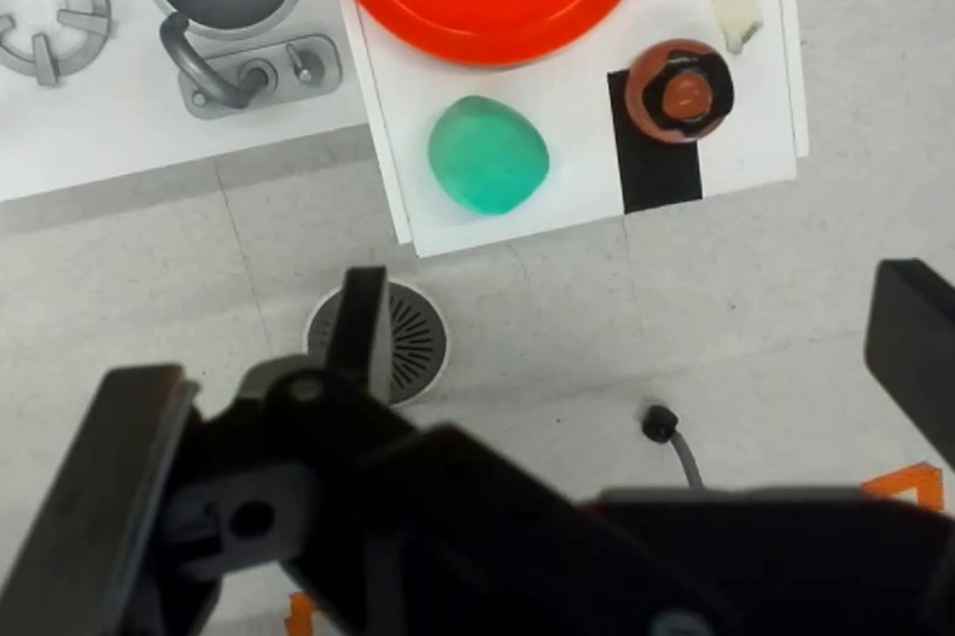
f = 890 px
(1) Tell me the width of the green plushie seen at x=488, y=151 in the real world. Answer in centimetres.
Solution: Somewhere near 6.5 cm.
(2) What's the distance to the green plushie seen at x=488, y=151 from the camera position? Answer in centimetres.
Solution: Close to 46.8 cm.
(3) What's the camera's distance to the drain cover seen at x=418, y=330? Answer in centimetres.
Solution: It's about 141.0 cm away.
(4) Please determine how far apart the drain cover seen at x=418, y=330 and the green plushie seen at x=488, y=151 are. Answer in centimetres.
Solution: Around 97.5 cm, point to point.
